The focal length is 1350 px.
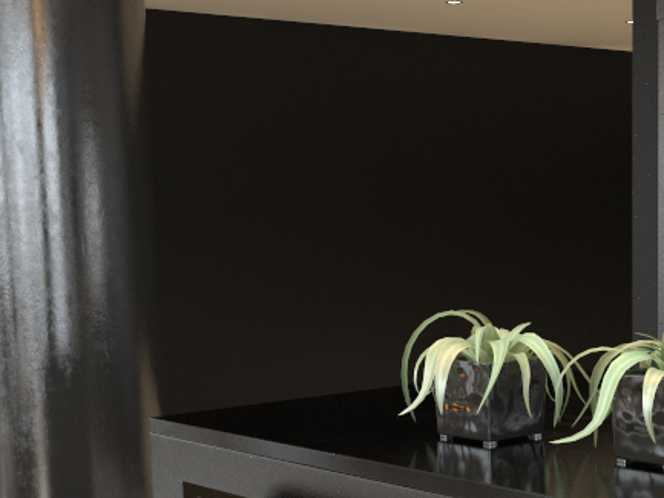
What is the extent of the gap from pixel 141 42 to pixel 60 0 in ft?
1.34

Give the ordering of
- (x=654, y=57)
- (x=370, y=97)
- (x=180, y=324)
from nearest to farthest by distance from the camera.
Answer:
(x=654, y=57) → (x=180, y=324) → (x=370, y=97)

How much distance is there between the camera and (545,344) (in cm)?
236

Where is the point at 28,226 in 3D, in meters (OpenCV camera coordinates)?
(-0.81, -0.06, 3.73)

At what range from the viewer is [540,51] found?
10.3m

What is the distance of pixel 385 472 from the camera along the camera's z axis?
223cm

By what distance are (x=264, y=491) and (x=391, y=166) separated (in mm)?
7043

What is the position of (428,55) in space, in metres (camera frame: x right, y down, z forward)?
(0.68, -1.34, 9.66)

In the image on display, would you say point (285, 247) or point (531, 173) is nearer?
point (285, 247)

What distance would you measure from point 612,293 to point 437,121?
7.42ft

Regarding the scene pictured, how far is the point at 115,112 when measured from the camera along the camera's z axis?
394 cm

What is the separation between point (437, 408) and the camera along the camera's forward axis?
2473mm

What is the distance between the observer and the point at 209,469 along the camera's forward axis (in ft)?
8.77

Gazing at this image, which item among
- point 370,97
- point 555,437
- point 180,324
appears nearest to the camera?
point 555,437

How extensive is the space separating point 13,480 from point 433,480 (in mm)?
1930

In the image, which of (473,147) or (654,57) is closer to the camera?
(654,57)

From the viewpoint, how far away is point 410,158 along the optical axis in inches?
377

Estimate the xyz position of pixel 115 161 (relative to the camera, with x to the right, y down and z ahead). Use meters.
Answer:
(-0.61, -0.24, 3.93)

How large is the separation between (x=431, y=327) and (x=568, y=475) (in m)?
7.63

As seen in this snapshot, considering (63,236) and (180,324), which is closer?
(63,236)

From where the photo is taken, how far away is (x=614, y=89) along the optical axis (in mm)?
10825

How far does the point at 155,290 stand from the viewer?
13.7ft

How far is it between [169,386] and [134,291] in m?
4.49
